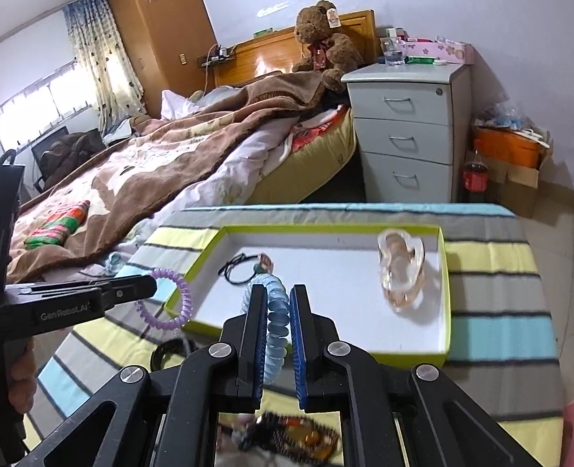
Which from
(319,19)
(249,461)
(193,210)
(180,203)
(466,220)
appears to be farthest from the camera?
(319,19)

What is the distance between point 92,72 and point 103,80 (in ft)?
0.507

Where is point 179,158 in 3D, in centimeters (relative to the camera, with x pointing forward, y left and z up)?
(101.0, 41.0, 28.3)

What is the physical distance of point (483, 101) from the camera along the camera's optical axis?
0.948 metres

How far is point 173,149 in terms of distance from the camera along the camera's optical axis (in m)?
1.191

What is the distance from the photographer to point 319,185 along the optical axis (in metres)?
1.022

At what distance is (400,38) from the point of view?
97.5 cm

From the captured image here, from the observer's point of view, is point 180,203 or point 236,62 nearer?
point 180,203

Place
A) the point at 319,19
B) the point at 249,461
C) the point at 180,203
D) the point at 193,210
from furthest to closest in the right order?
the point at 319,19 > the point at 180,203 > the point at 193,210 > the point at 249,461

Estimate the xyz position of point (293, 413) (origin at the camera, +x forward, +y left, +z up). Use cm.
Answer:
(20.2, -0.7, -14.8)

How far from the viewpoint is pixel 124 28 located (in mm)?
1789

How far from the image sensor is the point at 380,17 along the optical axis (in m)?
1.043

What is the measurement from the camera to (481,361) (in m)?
0.184

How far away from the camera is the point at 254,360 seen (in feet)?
0.236

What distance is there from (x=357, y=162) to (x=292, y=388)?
1108mm

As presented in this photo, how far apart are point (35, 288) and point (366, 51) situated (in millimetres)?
1422

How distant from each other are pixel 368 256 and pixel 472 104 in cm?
115.6

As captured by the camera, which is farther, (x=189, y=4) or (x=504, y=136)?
(x=189, y=4)

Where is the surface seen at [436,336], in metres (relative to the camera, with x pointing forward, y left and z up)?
(0.220, -0.134, -0.092)

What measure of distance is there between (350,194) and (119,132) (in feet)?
7.045

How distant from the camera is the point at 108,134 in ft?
7.292

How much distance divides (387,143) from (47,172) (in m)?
2.572

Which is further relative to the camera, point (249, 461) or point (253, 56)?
point (253, 56)
